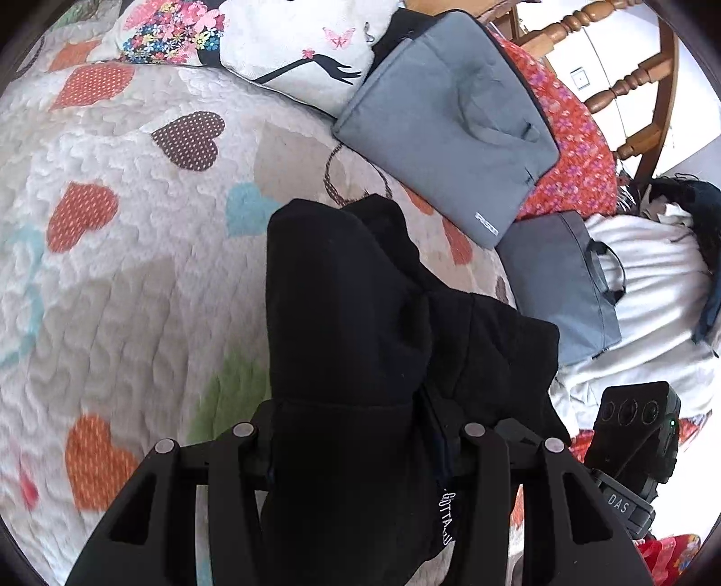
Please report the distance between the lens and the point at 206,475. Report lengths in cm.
6.4cm.
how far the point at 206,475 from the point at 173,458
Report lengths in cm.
1.2cm.
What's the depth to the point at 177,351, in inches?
5.7in.
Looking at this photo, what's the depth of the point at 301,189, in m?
0.256m.
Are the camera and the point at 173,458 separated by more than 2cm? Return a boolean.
True
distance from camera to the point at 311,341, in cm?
10.1cm.
